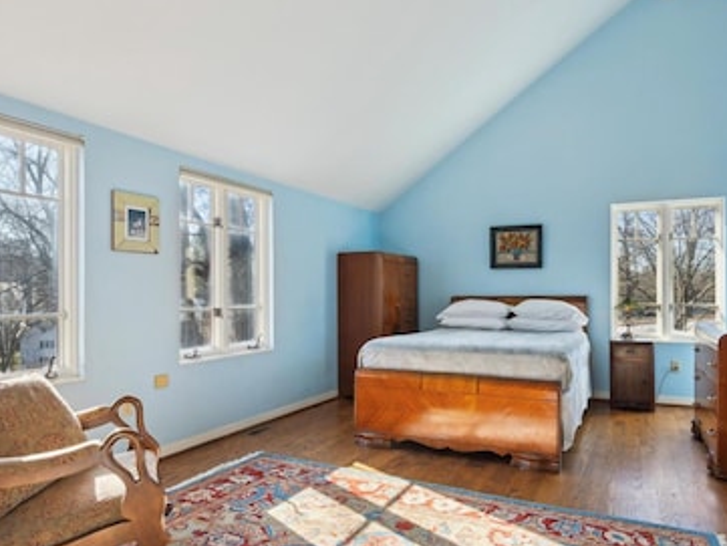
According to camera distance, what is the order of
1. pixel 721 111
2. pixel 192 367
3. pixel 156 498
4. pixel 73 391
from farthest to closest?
pixel 721 111 > pixel 192 367 > pixel 73 391 > pixel 156 498

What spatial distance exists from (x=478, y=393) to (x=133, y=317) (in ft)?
7.72

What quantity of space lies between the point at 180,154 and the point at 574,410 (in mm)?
3410

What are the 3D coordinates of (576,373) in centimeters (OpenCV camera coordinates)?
(158, 74, 357)

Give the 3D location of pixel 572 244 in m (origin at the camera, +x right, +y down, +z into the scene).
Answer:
(2.25, -0.29, 5.22)

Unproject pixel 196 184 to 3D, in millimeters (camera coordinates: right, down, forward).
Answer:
(-1276, -684, 4069)

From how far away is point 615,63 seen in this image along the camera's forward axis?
511 centimetres

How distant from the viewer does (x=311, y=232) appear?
17.1ft

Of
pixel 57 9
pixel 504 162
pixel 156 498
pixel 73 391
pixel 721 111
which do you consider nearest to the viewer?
pixel 156 498

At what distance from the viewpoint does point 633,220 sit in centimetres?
497

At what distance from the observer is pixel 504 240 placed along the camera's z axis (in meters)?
5.55

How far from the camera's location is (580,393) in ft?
12.5

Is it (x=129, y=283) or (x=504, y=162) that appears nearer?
(x=129, y=283)

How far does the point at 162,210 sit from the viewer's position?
3.70 meters

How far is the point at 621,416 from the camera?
14.3ft

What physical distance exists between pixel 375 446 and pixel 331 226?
102 inches

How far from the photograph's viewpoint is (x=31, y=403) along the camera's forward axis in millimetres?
2035

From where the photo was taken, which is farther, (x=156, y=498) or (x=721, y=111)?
(x=721, y=111)

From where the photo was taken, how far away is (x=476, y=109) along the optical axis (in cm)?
530

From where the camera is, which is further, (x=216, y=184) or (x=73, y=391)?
(x=216, y=184)

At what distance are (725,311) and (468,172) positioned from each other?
2976mm

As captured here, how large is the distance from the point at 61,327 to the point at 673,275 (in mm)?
5145

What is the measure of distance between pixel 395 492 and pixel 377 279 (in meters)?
2.72
